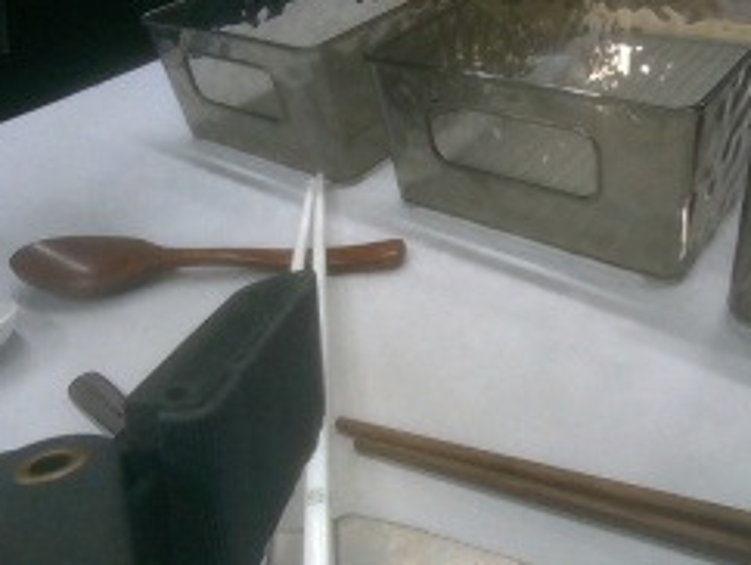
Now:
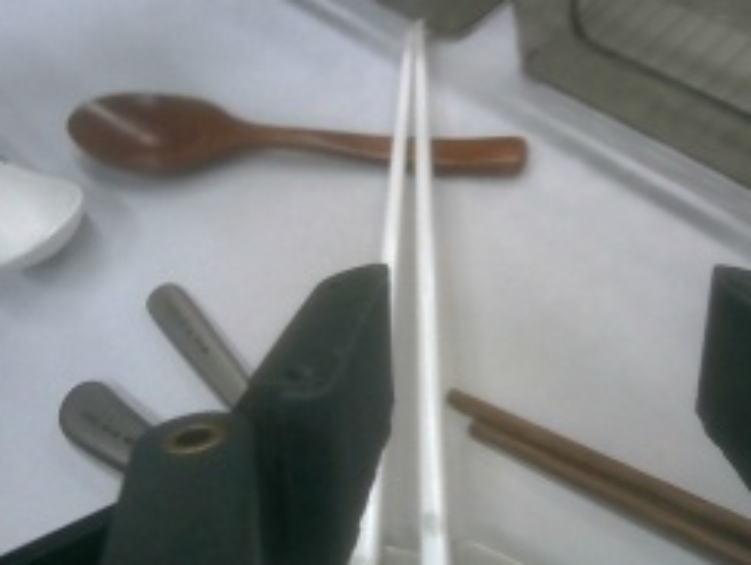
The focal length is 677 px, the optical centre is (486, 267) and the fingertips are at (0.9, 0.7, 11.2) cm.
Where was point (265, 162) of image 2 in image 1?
[184, 280]
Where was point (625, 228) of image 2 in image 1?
[486, 293]
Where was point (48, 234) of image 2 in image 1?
out of view
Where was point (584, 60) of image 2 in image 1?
[446, 178]
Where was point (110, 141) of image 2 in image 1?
[47, 270]
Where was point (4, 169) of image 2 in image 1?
out of view
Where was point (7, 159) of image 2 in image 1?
out of view
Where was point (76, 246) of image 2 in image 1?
[3, 355]
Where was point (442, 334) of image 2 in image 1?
[333, 380]
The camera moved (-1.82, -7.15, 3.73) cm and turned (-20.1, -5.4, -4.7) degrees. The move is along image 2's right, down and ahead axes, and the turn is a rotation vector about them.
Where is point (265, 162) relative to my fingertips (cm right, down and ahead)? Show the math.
Same point in image 1: (184, 280)
Lens distortion: small
Without the rotation = (184, 280) rotated by (20.1, 5.4, 4.7) degrees = (252, 15)
Disparity in y = 15 - 162 = -147 px
Pixels from centre = 15 - 267 = -252 px
Depth = (focal length * move down - pixels from centre * move ahead) / disparity = (677 * (-7.15) - (-252) * 3.73) / (-147) = (-4840.55 - (-939.96)) / (-147) = -3900.59 / (-147) = 26.5 cm
Right of the camera = (x - centre x) * depth / focal length = (265 - 486) * 26.5 / 677 = -8.7 cm
Down from the camera = (y - centre y) * depth / focal length = (162 - 267) * 26.5 / 677 = -4.1 cm
From the fingertips = (right, down, depth) - fingertips = (-8.7, -4.1, 26.5) - (0.9, 0.7, 11.2) = (-9.6, -4.8, 15.3) cm
Is that point where the fingertips would close? no
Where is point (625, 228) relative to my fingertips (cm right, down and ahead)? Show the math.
Same point in image 1: (486, 293)
Lens distortion: small
Without the rotation = (486, 293) rotated by (20.1, 5.4, 4.7) degrees = (560, 51)
Disparity in y = 51 - 228 = -177 px
Pixels from centre = 51 - 267 = -216 px
Depth = (focal length * move down - pixels from centre * move ahead) / disparity = (677 * (-7.15) - (-216) * 3.73) / (-177) = (-4840.55 - (-805.68)) / (-177) = -4034.87 / (-177) = 22.8 cm
Right of the camera = (x - centre x) * depth / focal length = (625 - 486) * 22.8 / 677 = 4.7 cm
Down from the camera = (y - centre y) * depth / focal length = (228 - 267) * 22.8 / 677 = -1.3 cm
From the fingertips = (right, down, depth) - fingertips = (4.7, -1.3, 22.8) - (0.9, 0.7, 11.2) = (3.8, -2.0, 11.6) cm
Is that point where the fingertips would close? no
